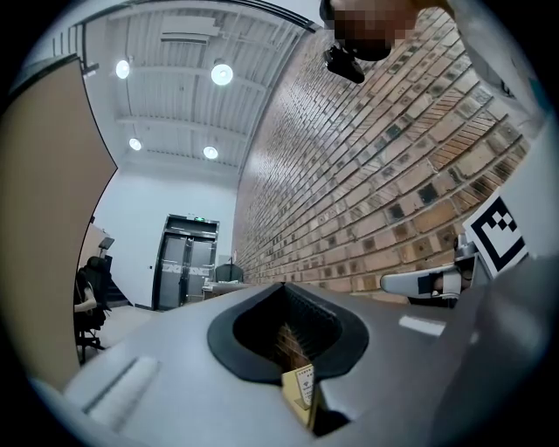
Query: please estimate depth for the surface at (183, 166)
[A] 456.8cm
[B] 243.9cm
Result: A
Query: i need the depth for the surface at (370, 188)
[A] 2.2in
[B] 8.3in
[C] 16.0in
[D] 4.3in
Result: C
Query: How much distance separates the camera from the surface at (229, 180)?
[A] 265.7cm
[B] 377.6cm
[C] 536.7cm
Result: C
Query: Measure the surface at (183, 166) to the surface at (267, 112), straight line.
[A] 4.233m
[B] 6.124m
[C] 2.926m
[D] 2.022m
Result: A
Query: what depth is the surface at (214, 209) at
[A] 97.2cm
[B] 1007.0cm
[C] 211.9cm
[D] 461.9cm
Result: D
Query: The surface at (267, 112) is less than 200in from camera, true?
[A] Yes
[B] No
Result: A
